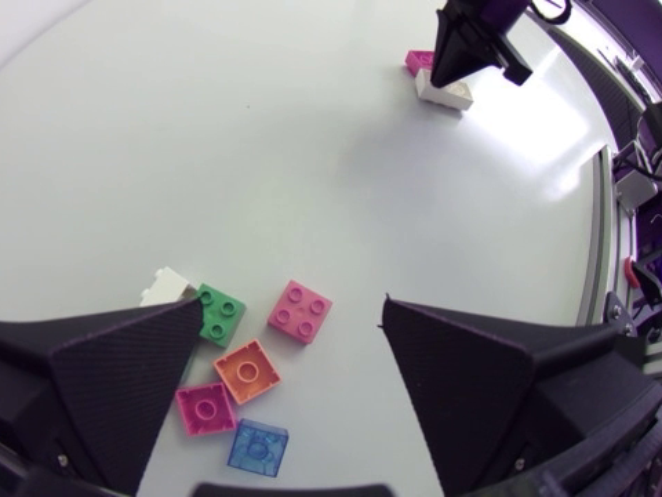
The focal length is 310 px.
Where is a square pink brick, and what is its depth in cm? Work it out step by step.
Pixel: (302, 308)
Opposite edges: (288, 333), (311, 291)
Size in pixels = √((311 − 288)² + (333 − 291)²) = 48 px
True size ≈ 3.1 cm
Distance from the camera = focal length × true size / size in pixels = 310 × 3.1 / 48 = 20.0 cm
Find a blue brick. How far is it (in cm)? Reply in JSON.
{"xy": [259, 439], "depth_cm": 15.7}
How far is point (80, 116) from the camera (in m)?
0.268
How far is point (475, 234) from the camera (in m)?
0.244
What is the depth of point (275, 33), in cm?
33.2
